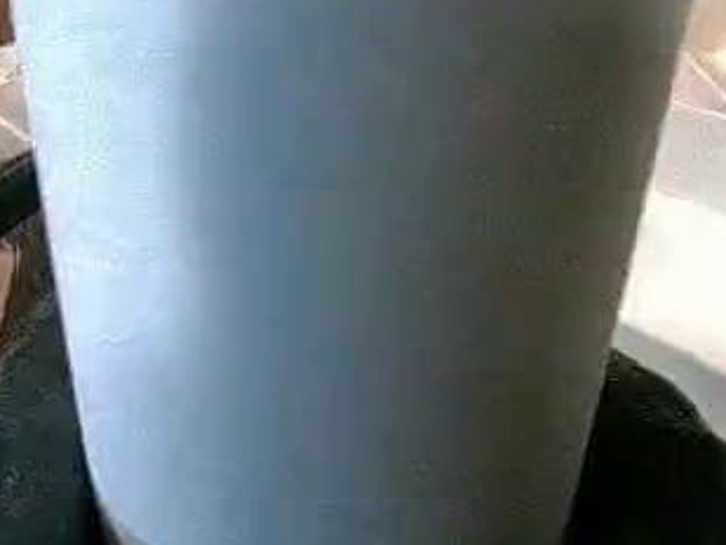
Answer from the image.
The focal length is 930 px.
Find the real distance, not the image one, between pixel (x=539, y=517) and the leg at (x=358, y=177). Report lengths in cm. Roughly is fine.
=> 3
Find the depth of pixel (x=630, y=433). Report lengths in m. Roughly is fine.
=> 0.08
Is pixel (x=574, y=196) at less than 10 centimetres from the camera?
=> Yes.
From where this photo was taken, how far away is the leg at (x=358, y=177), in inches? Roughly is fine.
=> 2
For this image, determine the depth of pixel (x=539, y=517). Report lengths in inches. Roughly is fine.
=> 3
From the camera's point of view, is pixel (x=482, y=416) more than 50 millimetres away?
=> Yes.
